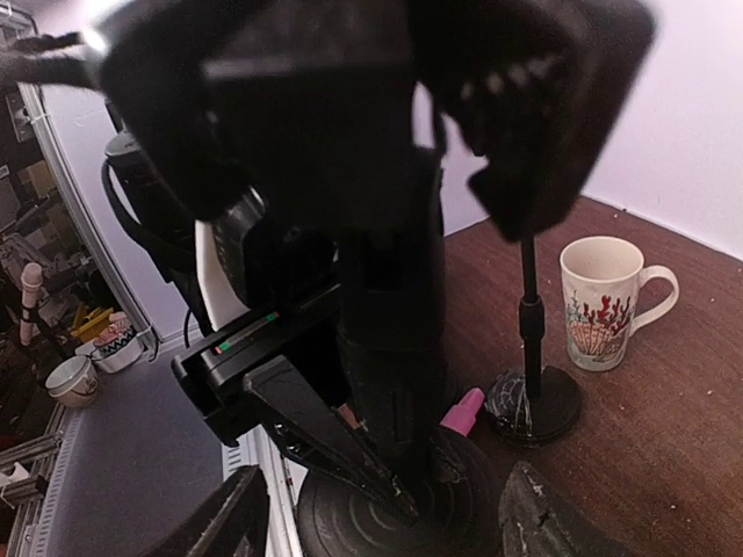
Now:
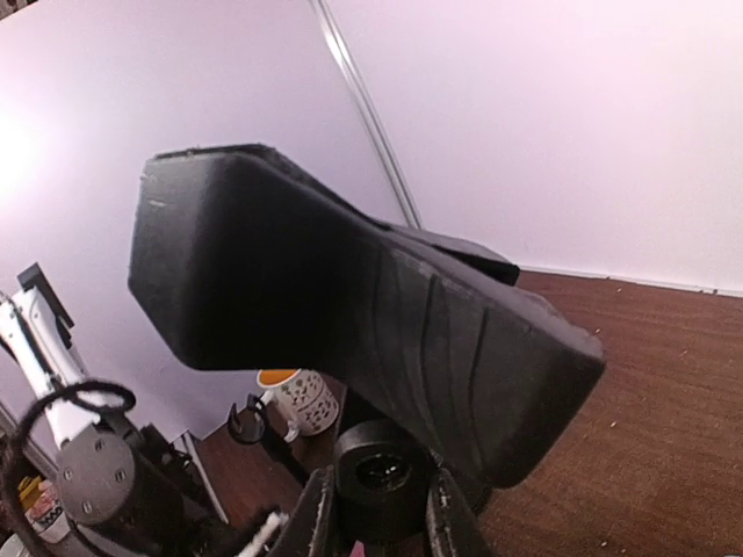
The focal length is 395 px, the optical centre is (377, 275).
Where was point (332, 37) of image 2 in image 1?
out of view
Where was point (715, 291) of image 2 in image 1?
out of view
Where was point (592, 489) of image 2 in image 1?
[676, 447]
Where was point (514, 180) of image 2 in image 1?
[665, 129]
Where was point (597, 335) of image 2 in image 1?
[711, 304]
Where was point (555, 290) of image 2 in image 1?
[678, 249]
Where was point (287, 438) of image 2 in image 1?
hidden
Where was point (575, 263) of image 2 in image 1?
[702, 231]
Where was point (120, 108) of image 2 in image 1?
out of view
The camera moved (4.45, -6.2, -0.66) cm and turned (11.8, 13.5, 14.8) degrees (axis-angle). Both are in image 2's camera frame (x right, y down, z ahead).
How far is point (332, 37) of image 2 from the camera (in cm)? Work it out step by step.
Same point in image 1: out of view, so can't triangulate
Estimated depth ≈ 81.6 cm
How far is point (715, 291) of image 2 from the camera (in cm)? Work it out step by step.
Same point in image 1: out of view, so can't triangulate
Estimated depth ≈ 47.0 cm
